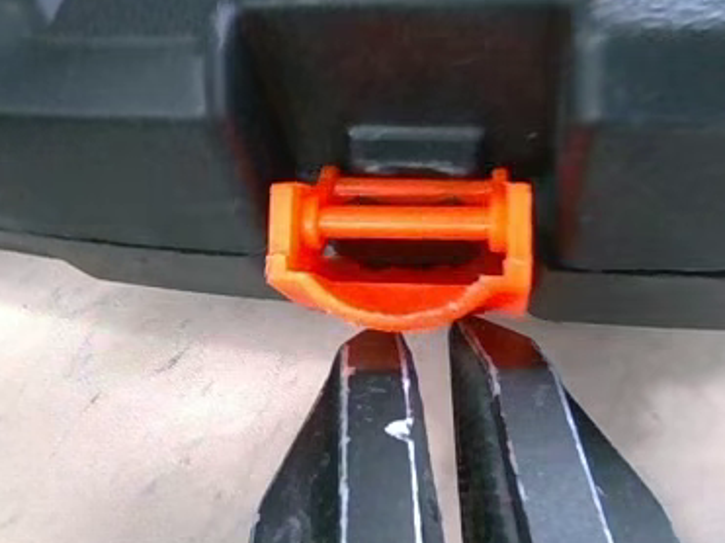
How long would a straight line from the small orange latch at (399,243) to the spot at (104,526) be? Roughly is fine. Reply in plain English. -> approx 3 inches
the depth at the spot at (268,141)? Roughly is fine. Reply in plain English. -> 3 inches from the camera.
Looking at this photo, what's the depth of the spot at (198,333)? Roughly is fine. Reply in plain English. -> Its depth is about 5 inches.
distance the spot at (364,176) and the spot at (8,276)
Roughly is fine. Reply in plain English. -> I'd say 4 inches.
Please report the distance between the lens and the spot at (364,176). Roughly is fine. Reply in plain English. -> Maybe 3 inches.
